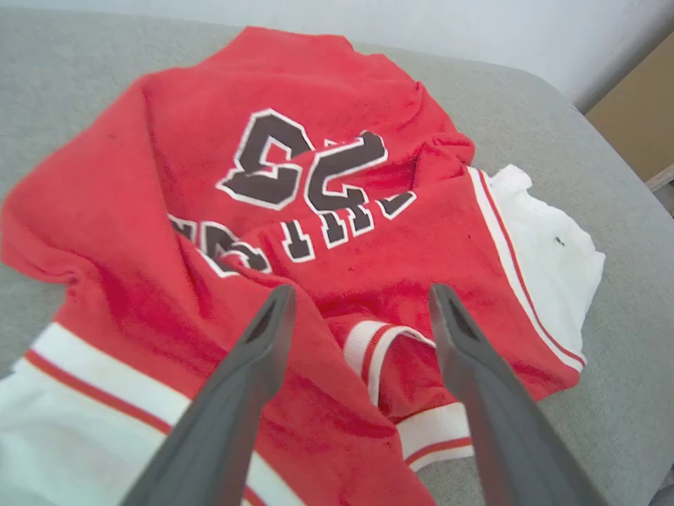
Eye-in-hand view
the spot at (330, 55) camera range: 0.26 m
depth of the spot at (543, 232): 0.25 m
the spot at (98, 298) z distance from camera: 0.13 m
